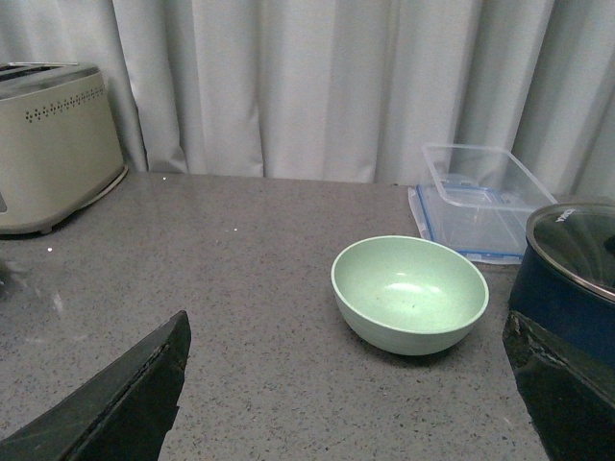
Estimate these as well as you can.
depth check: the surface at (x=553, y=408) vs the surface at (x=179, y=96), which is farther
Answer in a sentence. Out of the surface at (x=553, y=408) and the surface at (x=179, y=96), the one further from the camera is the surface at (x=179, y=96).
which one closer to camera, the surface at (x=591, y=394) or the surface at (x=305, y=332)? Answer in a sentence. When the surface at (x=591, y=394) and the surface at (x=305, y=332) are compared by distance to the camera, the closer is the surface at (x=591, y=394).
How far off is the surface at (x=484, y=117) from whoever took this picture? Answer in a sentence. The image puts the surface at (x=484, y=117) at a depth of 61.0cm.
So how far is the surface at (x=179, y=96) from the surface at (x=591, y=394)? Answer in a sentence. From the surface at (x=179, y=96) to the surface at (x=591, y=394) it is 67.3cm.
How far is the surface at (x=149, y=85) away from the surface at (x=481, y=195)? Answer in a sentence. The Euclidean distance from the surface at (x=149, y=85) to the surface at (x=481, y=195) measures 55.4cm.
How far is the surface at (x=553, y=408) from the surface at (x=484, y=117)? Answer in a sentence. Between the surface at (x=553, y=408) and the surface at (x=484, y=117), the distance is 61.9cm.
